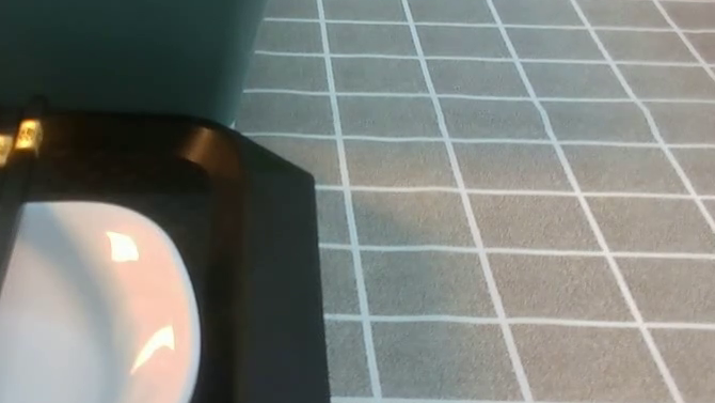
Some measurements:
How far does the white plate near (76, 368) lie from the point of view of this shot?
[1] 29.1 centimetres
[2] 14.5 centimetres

1

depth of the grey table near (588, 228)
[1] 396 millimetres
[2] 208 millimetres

1

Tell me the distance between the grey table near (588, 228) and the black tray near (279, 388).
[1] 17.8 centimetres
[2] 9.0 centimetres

1

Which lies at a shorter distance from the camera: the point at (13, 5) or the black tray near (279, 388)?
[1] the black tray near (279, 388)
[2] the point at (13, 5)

1

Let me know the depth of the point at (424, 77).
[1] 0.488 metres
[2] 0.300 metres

1

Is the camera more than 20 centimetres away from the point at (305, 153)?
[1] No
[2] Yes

2

